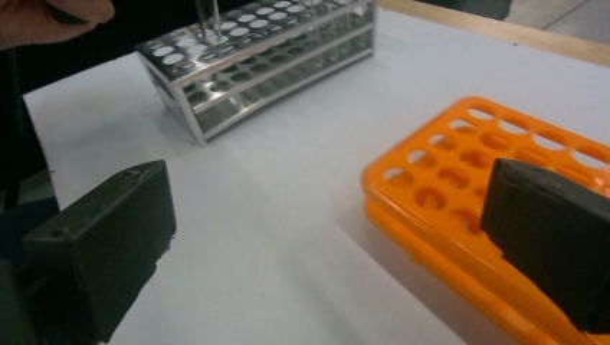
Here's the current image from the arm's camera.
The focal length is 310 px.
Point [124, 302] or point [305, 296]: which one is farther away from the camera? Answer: point [305, 296]
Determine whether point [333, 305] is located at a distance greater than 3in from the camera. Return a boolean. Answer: true
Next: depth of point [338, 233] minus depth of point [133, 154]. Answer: roughly -3.4in
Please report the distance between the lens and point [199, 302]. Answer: roughly 7.8in
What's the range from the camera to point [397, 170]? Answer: roughly 7.8in
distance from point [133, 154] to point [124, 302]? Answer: roughly 11.0in
